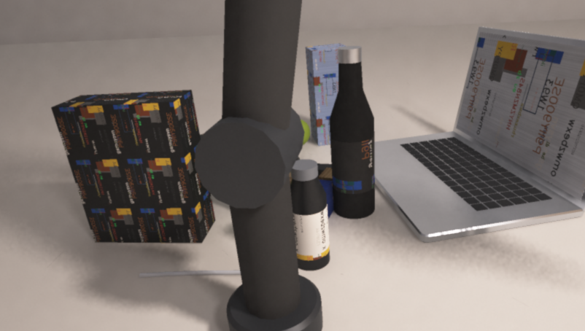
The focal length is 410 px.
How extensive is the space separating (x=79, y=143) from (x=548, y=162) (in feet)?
2.094

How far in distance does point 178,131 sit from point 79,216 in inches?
11.28

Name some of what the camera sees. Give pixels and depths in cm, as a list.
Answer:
- laptop (508, 141): 66.9 cm
- bottle (309, 216): 45.0 cm
- box (137, 165): 51.7 cm

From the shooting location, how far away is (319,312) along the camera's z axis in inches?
14.96

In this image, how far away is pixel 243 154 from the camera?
0.958 ft

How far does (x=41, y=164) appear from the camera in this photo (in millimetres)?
887

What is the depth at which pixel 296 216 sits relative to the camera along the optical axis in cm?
45.5

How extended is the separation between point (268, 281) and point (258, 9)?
0.218m

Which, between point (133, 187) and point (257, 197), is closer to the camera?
point (257, 197)

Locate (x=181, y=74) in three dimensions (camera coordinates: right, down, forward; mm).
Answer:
(-478, -397, 1780)

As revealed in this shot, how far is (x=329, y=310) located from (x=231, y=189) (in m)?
0.191

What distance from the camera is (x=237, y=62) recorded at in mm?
279

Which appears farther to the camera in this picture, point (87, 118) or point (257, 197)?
point (87, 118)

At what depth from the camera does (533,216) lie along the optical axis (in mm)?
523

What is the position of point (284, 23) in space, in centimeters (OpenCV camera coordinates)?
(-0.5, -9.3, 26.9)

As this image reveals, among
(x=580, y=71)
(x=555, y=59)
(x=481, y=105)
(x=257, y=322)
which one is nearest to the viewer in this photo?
(x=257, y=322)

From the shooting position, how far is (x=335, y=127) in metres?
0.534

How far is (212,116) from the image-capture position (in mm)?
1123
